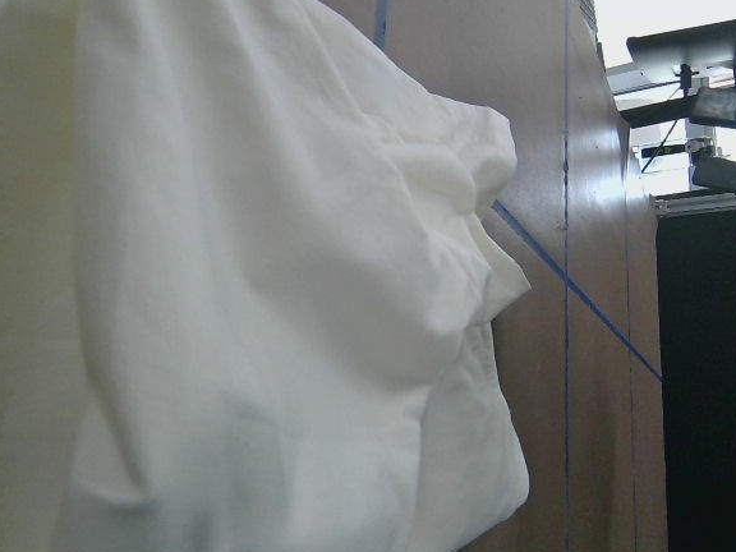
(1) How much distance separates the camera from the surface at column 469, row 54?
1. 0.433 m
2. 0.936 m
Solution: 1
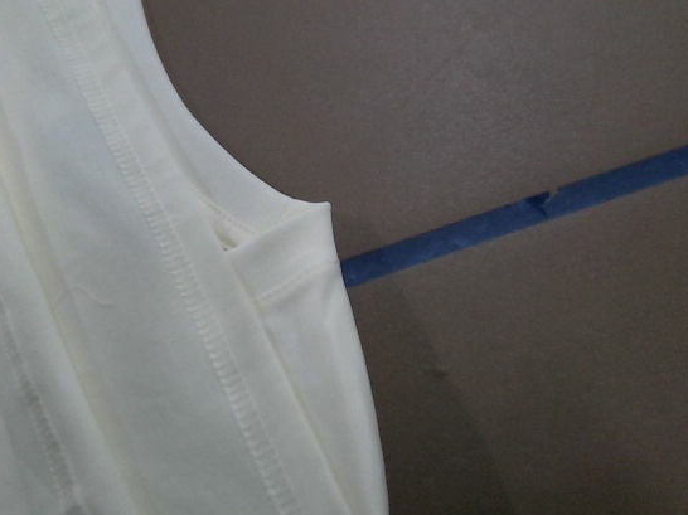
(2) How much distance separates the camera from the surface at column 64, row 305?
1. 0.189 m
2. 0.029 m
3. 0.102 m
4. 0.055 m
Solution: 1
